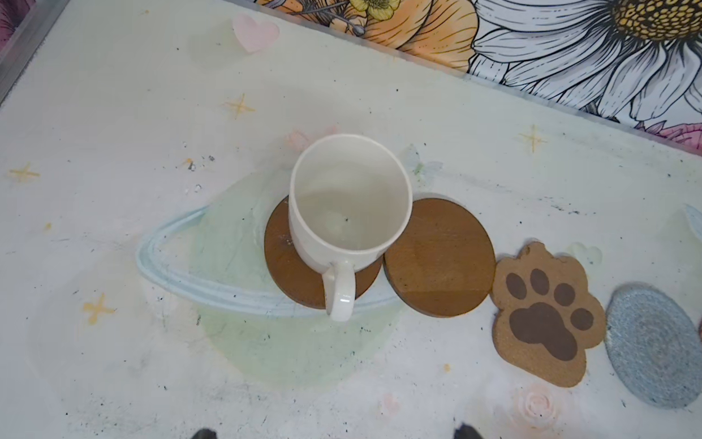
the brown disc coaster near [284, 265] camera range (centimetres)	33.0
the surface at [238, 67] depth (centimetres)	40.9
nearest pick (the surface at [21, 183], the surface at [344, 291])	surface at [344, 291]
